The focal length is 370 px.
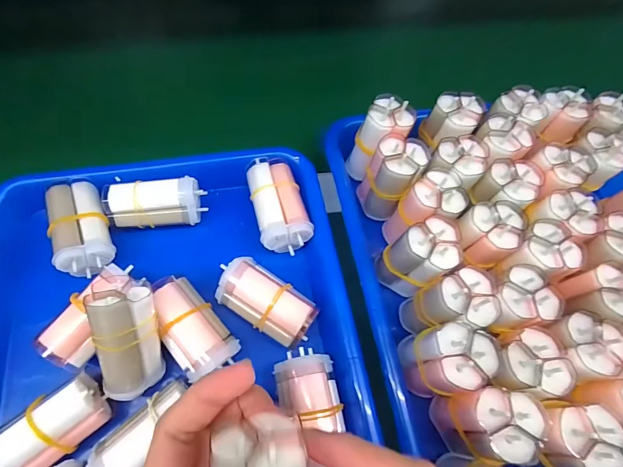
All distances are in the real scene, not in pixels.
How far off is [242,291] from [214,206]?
3.72 inches

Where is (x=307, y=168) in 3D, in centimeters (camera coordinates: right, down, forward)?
(-0.4, -5.1, 28.8)

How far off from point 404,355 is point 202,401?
15.2cm

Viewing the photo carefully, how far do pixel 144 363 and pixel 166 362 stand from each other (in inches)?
0.79

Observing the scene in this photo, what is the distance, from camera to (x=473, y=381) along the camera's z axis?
0.199 metres

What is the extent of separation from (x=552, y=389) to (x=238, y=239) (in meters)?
0.219

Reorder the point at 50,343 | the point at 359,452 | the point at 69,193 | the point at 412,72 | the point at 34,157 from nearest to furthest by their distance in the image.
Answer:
the point at 359,452 < the point at 50,343 < the point at 69,193 < the point at 34,157 < the point at 412,72

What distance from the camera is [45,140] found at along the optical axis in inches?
24.62

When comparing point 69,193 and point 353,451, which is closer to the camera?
point 353,451

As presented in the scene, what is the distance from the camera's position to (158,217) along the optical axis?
10.20 inches

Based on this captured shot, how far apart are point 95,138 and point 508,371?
741 millimetres

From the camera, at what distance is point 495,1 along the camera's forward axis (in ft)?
5.867

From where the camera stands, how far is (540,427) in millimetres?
194

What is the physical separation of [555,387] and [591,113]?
208 millimetres

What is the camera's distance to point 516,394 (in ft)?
0.665

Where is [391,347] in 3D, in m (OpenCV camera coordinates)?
(0.050, 0.072, 0.238)

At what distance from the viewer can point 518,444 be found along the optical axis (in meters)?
0.190

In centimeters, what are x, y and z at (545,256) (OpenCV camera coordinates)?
(14.0, 1.4, 23.7)

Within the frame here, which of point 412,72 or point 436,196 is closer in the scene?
point 436,196

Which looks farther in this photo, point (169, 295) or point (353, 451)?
point (169, 295)

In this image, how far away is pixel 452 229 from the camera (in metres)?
0.238

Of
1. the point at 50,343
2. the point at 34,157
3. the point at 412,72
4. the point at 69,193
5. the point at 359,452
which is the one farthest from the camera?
the point at 412,72

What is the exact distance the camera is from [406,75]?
4.194 feet
